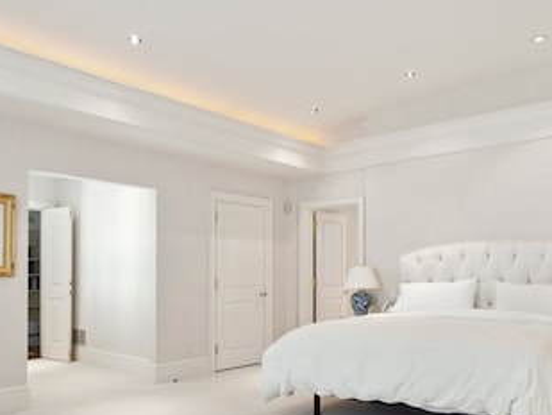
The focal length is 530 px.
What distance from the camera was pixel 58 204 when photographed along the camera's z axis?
296 inches

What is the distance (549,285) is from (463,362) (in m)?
1.95

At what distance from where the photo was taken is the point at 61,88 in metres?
4.45

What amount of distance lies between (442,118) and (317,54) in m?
1.81

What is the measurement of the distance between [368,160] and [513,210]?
1785 millimetres

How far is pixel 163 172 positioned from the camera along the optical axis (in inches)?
230

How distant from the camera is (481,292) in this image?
492cm

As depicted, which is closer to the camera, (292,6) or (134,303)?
(292,6)

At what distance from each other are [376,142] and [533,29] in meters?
2.28

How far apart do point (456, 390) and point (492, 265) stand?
2215mm

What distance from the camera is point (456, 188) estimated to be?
17.8 feet

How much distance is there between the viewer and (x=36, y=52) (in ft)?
15.2

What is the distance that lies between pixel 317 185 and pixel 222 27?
311 centimetres

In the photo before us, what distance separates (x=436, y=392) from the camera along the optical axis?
3.10 meters

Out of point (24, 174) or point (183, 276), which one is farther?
point (183, 276)

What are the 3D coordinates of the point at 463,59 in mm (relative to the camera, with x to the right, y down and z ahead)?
(1651, -1270, 4680)

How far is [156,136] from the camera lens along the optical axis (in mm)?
5238

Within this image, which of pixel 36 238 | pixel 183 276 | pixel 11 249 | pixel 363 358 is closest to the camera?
pixel 363 358

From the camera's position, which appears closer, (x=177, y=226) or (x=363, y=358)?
(x=363, y=358)

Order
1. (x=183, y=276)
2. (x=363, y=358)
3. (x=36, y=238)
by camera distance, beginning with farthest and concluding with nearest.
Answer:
(x=36, y=238), (x=183, y=276), (x=363, y=358)

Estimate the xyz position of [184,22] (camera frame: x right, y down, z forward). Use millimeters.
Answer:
(-629, -1304, 4076)

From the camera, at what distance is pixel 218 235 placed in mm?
6268

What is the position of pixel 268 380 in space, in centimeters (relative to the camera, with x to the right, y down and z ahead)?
(-4, 130, 391)
